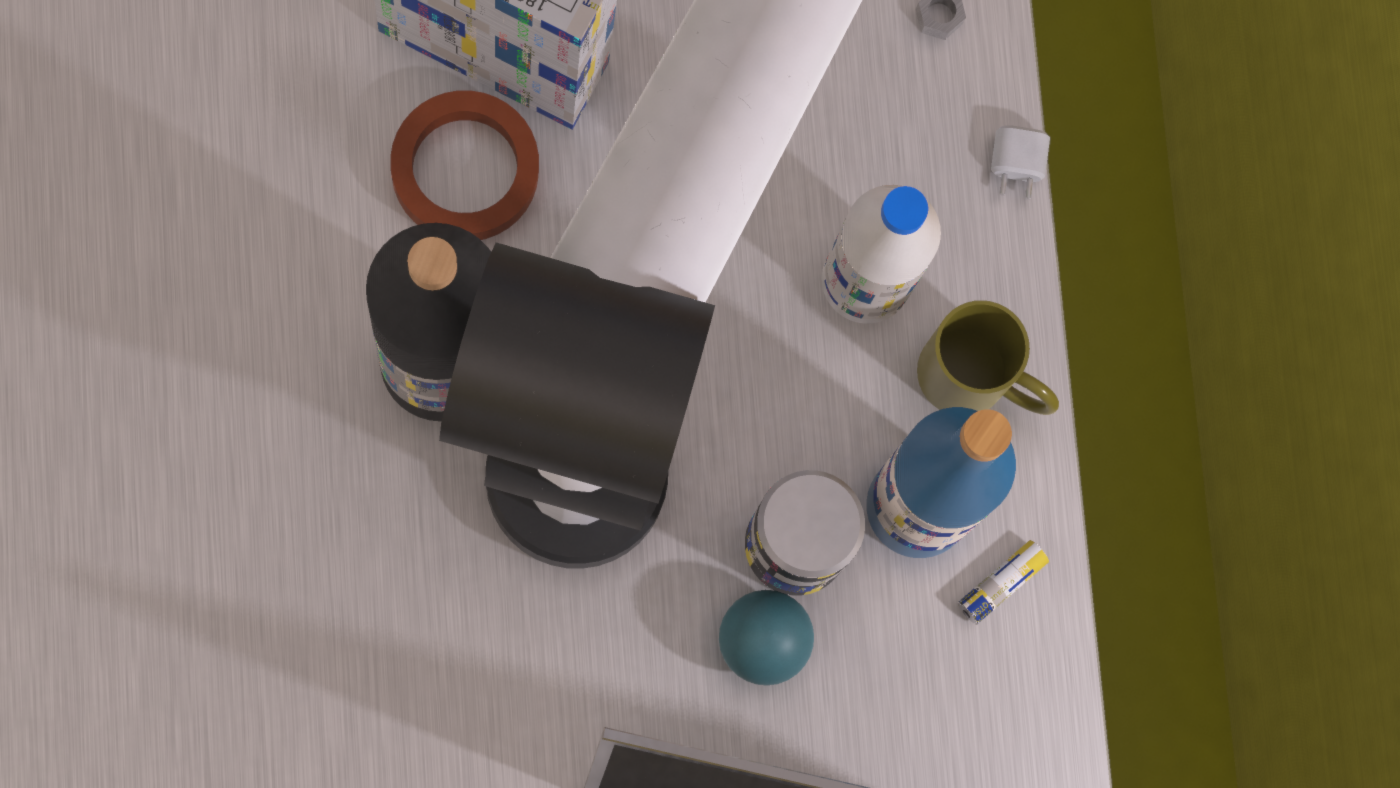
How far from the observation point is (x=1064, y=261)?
10.199ft

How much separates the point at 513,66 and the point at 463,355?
76.1 centimetres

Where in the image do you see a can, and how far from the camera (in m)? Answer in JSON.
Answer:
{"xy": [804, 532], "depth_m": 1.970}

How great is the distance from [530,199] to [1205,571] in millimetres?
1203

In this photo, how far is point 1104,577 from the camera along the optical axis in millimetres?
3047

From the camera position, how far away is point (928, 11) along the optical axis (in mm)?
2144

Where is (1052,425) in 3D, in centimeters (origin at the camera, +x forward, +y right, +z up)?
(210.9, 25.6, -2.3)

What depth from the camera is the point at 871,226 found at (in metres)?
1.947

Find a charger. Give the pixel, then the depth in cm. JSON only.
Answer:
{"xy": [1020, 156], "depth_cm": 212.0}

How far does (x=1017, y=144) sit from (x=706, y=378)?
28.6cm

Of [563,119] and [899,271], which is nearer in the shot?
[899,271]

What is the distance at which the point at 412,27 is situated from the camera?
2.077 metres

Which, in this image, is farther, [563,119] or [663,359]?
[563,119]

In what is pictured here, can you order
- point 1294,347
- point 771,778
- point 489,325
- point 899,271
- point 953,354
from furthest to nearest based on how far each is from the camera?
point 1294,347
point 953,354
point 899,271
point 771,778
point 489,325

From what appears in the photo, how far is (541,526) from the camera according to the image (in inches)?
80.09

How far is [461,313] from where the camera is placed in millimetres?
1827

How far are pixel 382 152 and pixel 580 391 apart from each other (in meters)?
0.833

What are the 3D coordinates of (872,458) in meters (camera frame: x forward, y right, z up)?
(2.095, 0.125, -0.047)

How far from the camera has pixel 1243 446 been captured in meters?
2.908
